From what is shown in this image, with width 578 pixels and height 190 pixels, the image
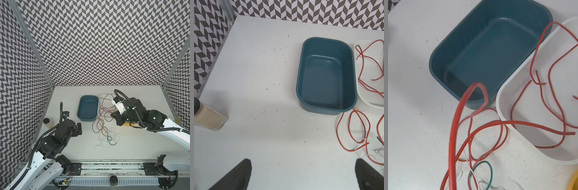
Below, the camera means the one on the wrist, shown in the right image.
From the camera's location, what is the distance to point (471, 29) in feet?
1.561

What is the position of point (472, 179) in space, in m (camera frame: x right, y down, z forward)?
(-0.022, 0.152, 0.359)

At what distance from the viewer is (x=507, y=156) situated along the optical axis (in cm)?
37.1

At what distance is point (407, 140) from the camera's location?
407mm

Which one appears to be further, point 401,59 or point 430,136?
point 401,59

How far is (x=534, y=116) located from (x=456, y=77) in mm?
192

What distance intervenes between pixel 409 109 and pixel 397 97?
0.051m

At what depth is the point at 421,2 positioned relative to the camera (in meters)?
0.619

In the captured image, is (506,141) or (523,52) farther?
(523,52)

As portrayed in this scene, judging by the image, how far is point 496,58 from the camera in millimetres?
479

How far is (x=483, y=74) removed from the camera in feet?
1.523

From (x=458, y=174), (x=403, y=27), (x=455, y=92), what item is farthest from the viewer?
(x=403, y=27)

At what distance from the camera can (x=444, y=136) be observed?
40.1 centimetres

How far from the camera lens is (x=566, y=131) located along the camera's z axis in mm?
385

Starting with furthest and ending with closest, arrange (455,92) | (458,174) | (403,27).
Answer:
(403,27) → (455,92) → (458,174)

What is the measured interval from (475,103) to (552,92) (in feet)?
0.512

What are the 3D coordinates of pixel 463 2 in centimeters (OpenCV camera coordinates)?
(-6.2, -26.1, 58.2)

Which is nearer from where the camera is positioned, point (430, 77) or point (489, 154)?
point (489, 154)

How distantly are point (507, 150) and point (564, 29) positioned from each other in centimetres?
24.9

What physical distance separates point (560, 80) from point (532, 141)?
13.5cm

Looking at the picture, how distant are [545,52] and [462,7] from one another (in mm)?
293

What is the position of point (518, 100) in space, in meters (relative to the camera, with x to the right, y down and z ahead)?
(0.069, 0.012, 0.415)

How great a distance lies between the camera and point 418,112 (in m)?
0.436
